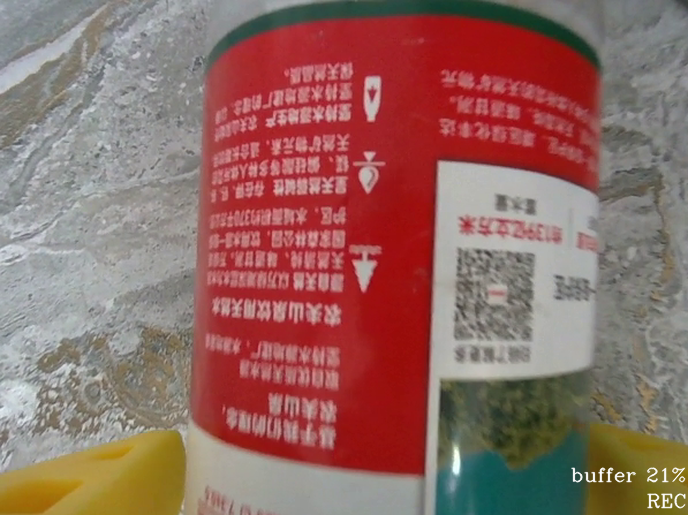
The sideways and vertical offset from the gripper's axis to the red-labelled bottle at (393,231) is 0.1 centimetres right and 5.5 centimetres up.
